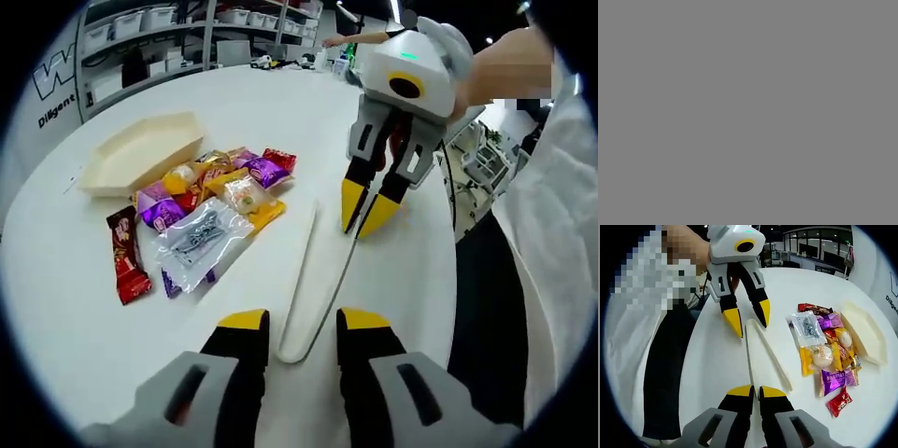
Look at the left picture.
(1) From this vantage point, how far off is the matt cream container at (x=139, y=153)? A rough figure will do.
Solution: 21 cm.
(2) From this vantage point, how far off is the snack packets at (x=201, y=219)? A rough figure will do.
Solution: 15 cm.
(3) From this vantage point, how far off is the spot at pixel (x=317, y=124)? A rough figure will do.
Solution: 35 cm.
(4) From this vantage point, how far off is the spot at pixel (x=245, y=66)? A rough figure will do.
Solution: 92 cm.
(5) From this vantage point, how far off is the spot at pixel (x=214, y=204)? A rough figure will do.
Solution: 17 cm.
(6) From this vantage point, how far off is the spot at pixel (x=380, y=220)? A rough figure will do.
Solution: 16 cm.
